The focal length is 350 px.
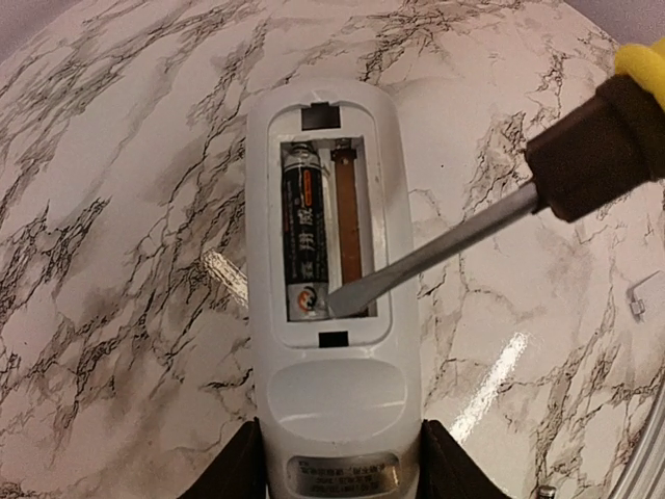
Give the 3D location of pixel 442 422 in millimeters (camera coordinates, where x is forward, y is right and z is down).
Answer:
(164, 54, 86)

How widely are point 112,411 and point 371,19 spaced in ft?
1.13

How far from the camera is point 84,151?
7.93 inches

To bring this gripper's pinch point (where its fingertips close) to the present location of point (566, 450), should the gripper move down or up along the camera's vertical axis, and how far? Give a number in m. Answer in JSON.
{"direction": "down", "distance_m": 0.064}

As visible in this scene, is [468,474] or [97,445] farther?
[97,445]

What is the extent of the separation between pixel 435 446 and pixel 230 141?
201 mm

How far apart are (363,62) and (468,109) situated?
0.09 m

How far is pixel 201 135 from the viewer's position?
20.8 centimetres

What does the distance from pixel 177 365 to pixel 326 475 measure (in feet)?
0.40

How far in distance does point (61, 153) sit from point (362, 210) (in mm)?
253

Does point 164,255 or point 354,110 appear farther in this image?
point 164,255

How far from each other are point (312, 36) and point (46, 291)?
0.883 feet

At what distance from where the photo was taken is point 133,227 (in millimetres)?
186

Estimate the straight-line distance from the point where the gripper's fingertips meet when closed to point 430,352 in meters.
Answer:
0.09

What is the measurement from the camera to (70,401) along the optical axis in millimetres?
151

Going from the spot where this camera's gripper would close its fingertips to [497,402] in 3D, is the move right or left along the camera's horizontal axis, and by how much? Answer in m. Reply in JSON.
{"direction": "right", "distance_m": 0.086}

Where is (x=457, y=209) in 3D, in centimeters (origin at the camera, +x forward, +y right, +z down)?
(20.2, 7.2, -2.8)

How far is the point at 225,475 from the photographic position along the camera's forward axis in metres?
0.06

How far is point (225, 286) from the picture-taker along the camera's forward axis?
17.9 cm

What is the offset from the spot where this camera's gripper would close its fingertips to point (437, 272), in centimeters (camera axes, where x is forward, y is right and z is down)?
(9.6, 5.4, -4.4)

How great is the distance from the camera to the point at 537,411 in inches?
6.56

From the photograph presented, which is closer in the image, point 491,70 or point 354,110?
point 354,110

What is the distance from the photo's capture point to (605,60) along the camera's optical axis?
0.931 ft

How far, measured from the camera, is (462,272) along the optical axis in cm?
19.0

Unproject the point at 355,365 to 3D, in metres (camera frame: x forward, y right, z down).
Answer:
(0.079, 0.004, 0.025)

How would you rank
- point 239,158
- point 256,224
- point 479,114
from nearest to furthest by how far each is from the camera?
1. point 256,224
2. point 239,158
3. point 479,114

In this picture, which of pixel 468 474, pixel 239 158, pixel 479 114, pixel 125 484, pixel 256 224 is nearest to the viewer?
pixel 468 474
